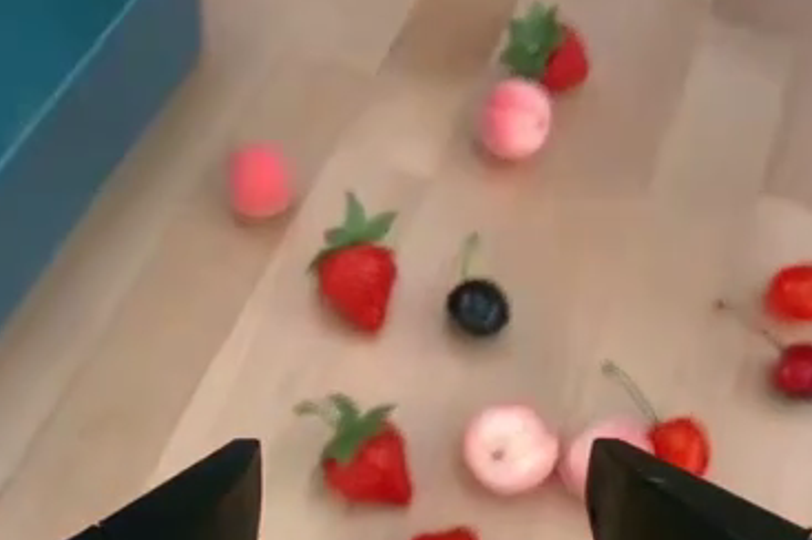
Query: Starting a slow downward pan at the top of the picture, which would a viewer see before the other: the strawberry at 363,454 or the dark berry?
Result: the dark berry
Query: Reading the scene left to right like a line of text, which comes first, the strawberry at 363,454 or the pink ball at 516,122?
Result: the strawberry
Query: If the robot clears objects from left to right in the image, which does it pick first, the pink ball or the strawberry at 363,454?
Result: the strawberry
